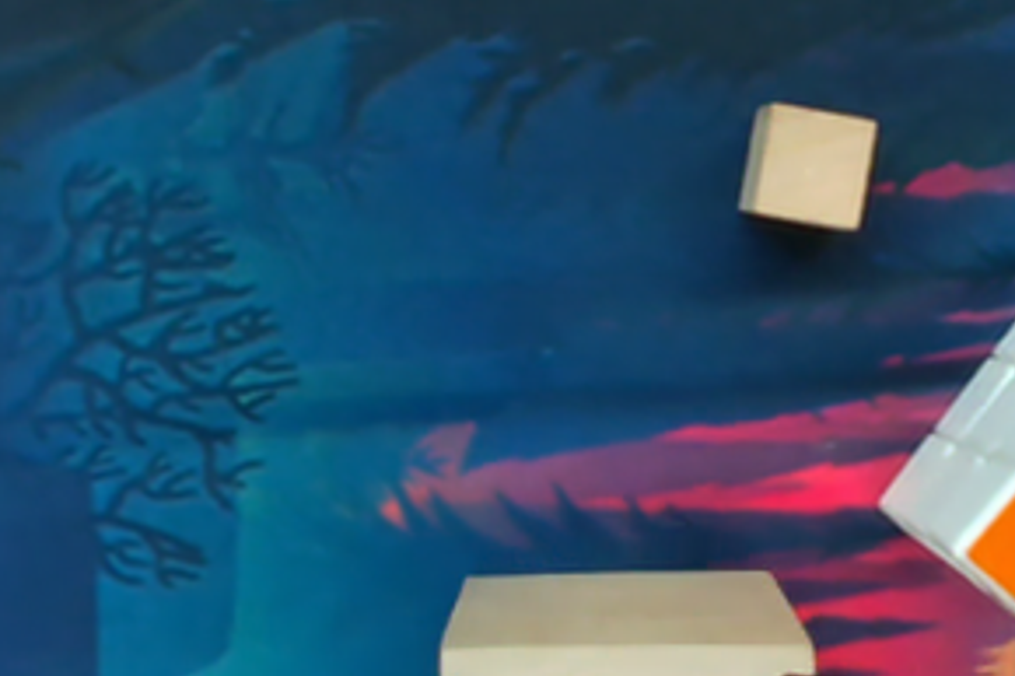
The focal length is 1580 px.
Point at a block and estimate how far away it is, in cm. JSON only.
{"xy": [624, 660], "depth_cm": 24.3}
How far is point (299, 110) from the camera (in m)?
0.30
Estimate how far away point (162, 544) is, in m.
0.30
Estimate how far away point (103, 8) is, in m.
0.29
